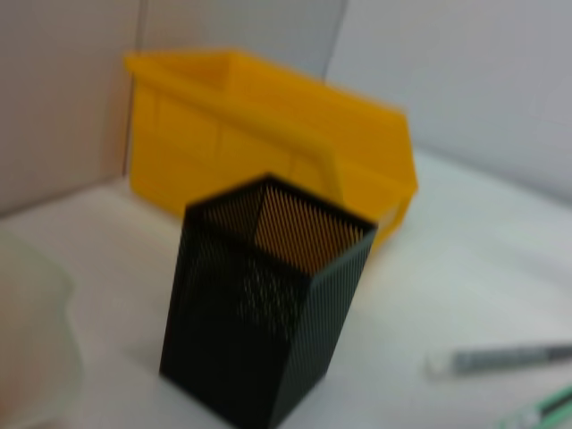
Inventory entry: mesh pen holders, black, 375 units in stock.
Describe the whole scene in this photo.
A black mesh pen holder stands empty on a white surface, with a yellow plastic bin behind it. Two slim pen-like items lie at the right edge, one greyish and one green, and a pale blurry shape shows at the left edge. Plain light-coloured panels form the background.
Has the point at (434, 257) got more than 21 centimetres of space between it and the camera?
Yes
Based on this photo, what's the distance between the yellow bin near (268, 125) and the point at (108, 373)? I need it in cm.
Roughly 18.7 centimetres.
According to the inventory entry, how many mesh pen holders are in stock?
375 units
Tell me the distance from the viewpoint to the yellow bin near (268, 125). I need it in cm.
About 37.4 centimetres from the camera.
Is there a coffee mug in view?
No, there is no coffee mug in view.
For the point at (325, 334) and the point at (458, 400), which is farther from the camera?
The more distant is the point at (458, 400).
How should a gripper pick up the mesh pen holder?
Gently, by its upper rim.
